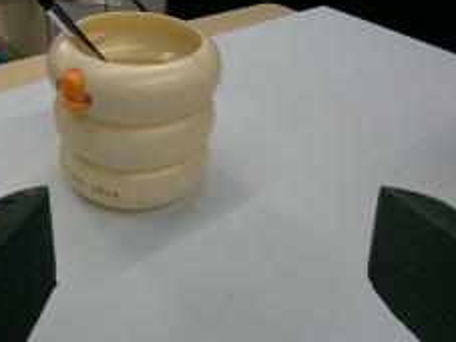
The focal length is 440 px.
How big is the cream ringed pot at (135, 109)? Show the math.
Physical span ≈ 12.9 cm
Opposite edges: (134, 13), (134, 210)
Span in the image = 210 - 13 = 197 px
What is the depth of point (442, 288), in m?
0.078
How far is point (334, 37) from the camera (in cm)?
54.5
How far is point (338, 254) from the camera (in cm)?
26.7
